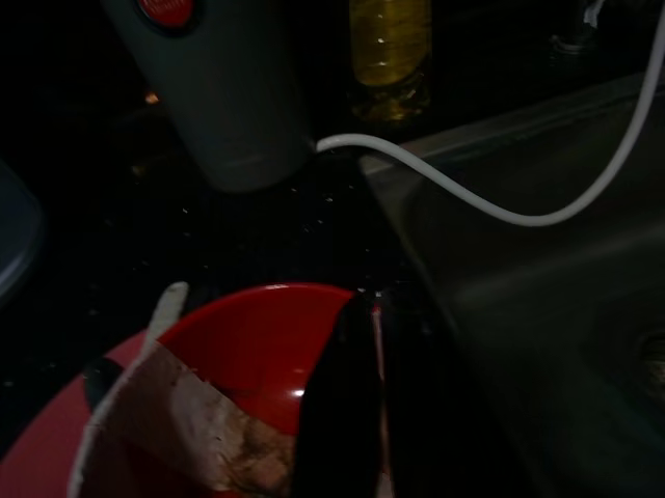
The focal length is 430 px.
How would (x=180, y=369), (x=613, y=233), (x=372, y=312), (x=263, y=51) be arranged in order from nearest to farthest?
(x=372, y=312) < (x=180, y=369) < (x=263, y=51) < (x=613, y=233)

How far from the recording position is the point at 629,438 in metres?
0.389

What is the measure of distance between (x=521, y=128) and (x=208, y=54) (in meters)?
0.293

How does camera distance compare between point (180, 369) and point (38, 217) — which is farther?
point (38, 217)

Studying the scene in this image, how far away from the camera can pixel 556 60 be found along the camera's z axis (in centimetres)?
43.6

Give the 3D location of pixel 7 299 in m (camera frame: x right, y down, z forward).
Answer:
(-0.255, 0.042, 0.327)

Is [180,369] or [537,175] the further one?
[537,175]

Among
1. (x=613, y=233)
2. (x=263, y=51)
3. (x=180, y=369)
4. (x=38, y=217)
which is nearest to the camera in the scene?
(x=180, y=369)

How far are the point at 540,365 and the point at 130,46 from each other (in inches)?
18.53

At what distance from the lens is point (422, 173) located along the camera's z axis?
388 mm

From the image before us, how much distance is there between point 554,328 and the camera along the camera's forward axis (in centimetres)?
47.0

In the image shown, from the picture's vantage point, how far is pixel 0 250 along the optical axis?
340 millimetres

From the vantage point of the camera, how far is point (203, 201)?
37.7 cm

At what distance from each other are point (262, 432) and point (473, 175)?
0.318 m

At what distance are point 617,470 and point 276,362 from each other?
1.162ft

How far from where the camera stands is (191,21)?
0.268m

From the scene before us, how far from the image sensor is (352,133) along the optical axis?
41.5 cm

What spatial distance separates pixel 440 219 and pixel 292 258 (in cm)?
17.2

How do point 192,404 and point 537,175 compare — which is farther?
point 537,175

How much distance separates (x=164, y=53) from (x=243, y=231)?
0.136 m

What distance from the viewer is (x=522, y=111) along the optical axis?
413 mm

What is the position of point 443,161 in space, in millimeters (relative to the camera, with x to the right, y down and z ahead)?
(101, -80, 406)

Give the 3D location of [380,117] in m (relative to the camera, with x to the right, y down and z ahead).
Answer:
(0.043, -0.127, 0.423)
